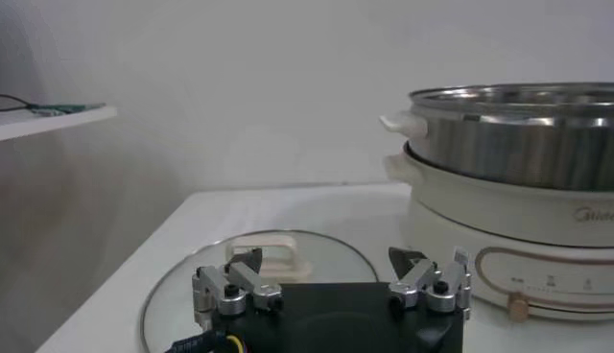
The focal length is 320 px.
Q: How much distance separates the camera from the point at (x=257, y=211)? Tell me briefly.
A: About 61.9 centimeters.
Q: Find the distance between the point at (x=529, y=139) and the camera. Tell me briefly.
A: Roughly 26.7 centimeters.
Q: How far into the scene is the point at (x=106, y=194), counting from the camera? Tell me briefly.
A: Roughly 75.5 centimeters.
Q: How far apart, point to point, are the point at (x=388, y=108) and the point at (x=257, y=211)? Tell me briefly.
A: 35.0 centimeters or so.
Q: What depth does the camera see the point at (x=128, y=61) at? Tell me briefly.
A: The point at (x=128, y=61) sits about 65.7 centimeters away.
